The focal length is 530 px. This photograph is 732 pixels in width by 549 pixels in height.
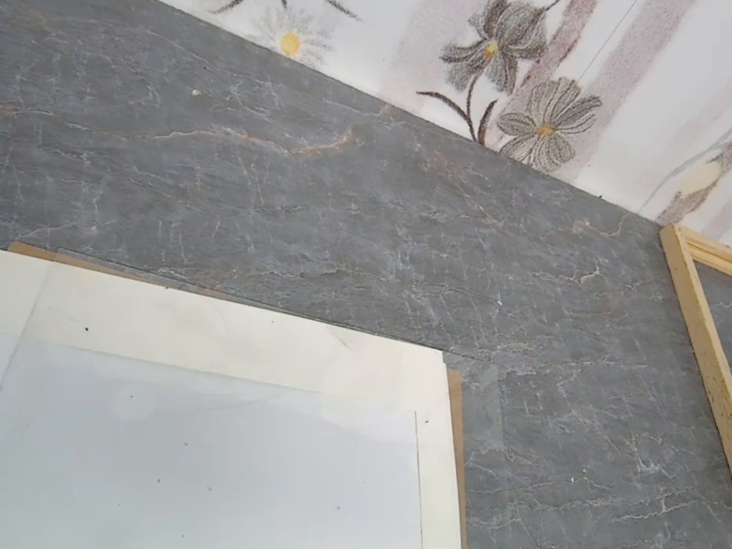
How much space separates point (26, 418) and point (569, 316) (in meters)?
0.423

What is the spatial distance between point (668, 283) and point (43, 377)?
1.939 ft

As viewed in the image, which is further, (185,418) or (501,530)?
(501,530)

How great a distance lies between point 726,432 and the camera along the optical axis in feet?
1.549

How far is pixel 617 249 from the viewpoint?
578mm

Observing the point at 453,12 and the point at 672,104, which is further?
the point at 672,104

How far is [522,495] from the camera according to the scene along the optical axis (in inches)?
13.91

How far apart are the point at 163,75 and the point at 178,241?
0.521ft

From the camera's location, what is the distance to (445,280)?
17.44 inches

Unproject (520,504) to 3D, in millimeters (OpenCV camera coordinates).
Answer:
(106, 149, 348)

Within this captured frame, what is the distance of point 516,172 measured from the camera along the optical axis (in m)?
0.579

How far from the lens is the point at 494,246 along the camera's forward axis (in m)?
0.494

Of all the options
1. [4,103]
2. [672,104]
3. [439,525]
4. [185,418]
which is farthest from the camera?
[672,104]

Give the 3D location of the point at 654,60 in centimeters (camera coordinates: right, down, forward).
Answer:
(28.8, -19.6, 55.1)

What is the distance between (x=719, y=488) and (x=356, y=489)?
0.337 metres

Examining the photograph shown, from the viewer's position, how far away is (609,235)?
1.923 feet

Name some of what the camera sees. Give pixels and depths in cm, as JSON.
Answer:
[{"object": "brown board", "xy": [49, 256], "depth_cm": 31.6}]

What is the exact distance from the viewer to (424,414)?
35.6 centimetres
